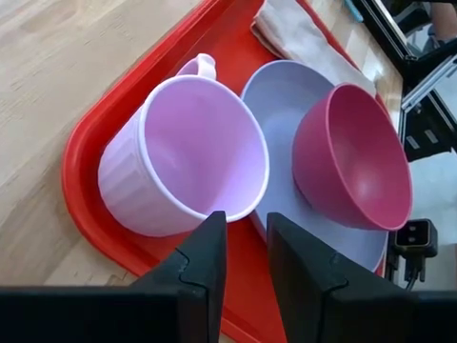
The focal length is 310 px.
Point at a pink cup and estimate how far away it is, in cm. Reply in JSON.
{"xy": [184, 170], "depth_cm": 24.9}
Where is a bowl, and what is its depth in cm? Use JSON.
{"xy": [350, 168], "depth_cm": 36.8}
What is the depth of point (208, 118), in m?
0.21
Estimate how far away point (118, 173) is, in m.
0.17
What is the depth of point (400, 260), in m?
0.43
